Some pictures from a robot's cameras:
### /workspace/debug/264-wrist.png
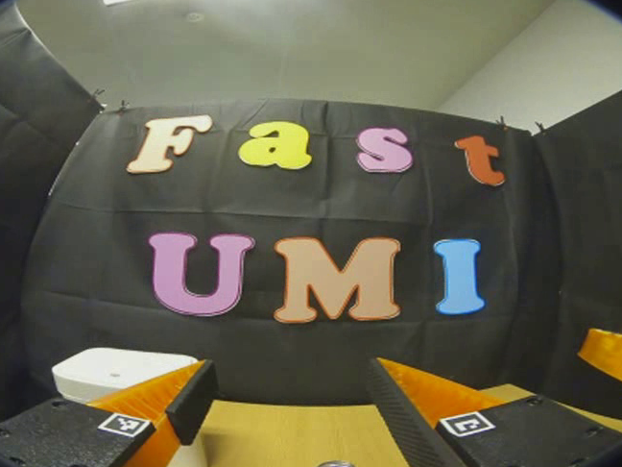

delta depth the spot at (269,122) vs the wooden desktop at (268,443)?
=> Looks like 17.7 inches.
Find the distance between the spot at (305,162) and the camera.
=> I'd say 35.7 inches.
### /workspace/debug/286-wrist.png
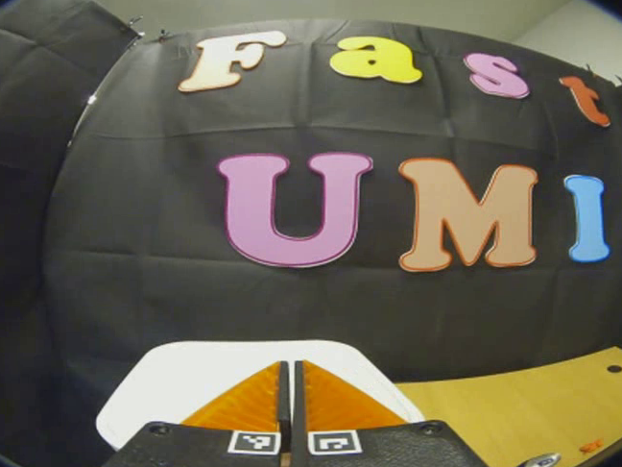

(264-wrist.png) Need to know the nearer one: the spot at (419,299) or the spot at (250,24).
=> Closer: the spot at (419,299)
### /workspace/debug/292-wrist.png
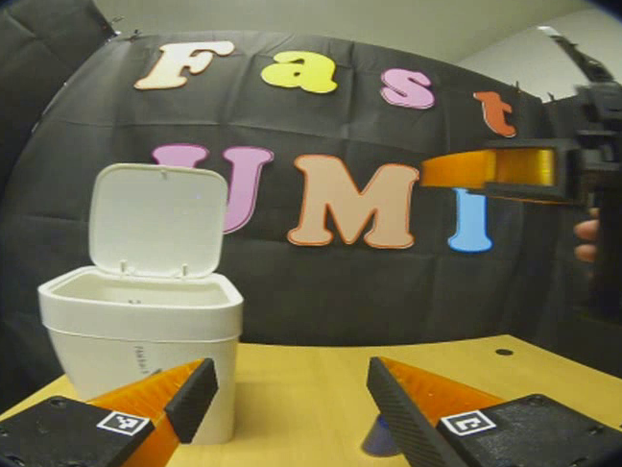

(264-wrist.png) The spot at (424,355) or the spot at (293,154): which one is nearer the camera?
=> It's the spot at (424,355).
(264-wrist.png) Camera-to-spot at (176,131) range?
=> About 36.8 inches.
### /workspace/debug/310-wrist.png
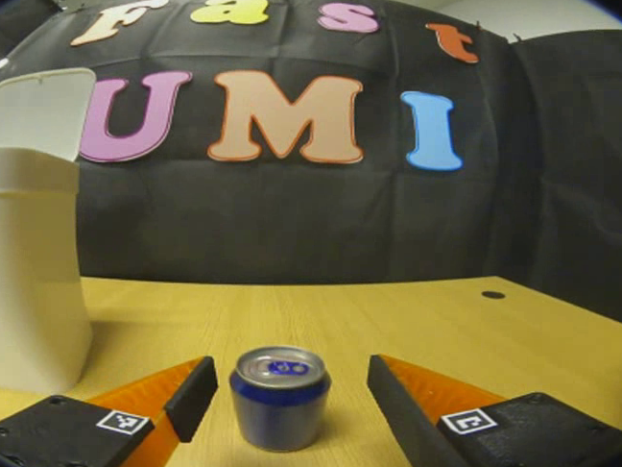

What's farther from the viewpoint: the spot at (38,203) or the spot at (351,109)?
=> It's the spot at (351,109).
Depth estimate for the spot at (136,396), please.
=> Somewhere near 3.4 inches.
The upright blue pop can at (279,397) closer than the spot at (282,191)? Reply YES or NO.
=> YES
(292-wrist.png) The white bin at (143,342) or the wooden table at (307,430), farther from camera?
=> The more distant is the wooden table.
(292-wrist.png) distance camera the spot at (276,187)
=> Close to 29.6 inches.
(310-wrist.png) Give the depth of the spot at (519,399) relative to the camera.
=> The depth is 2.7 inches.
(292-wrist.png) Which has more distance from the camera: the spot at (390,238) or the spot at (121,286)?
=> The spot at (390,238).
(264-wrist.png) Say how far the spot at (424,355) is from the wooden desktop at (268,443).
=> Just about 20.1 inches.
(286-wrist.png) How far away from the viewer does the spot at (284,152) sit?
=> About 24.3 inches from the camera.
